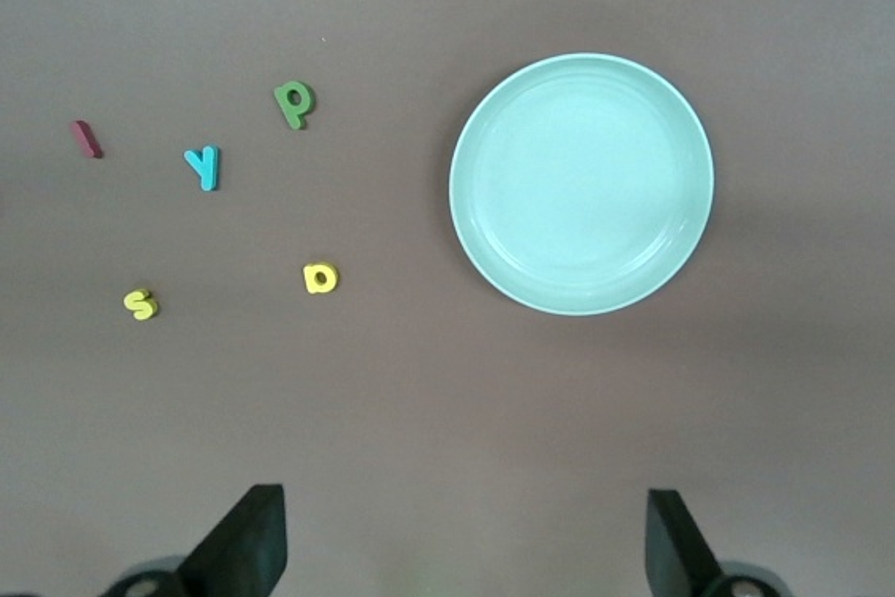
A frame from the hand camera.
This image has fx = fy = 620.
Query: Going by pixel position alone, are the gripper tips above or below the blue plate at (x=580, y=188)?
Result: below
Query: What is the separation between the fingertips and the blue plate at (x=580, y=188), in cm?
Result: 34.7 cm
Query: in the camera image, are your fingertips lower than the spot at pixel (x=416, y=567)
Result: no
